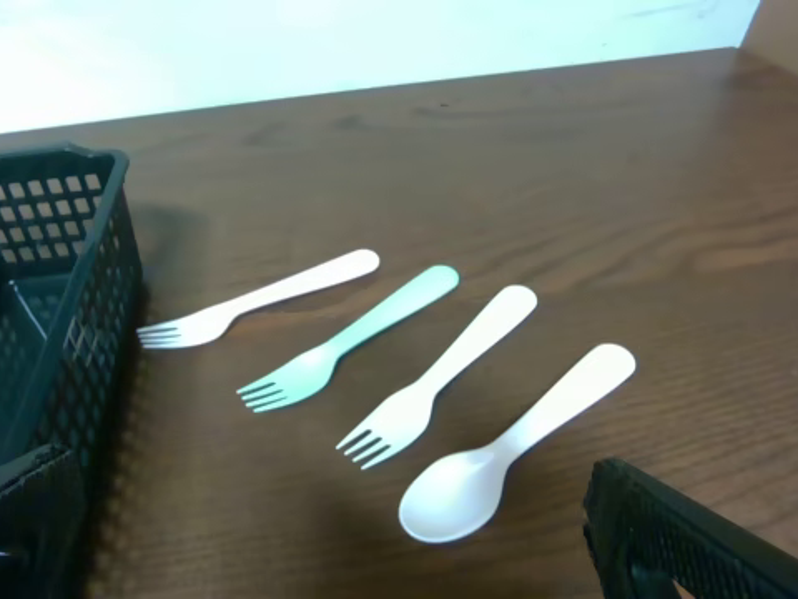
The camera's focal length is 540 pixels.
the white fork at (391, 426) distance from fingertips (inches): 7.0
distance from fingertips to the spoon at (451, 499) (inches): 6.3
left or right the pale plastic utensil handle at (421, 292): right
the teal fork at (298, 380) left/right of gripper: left
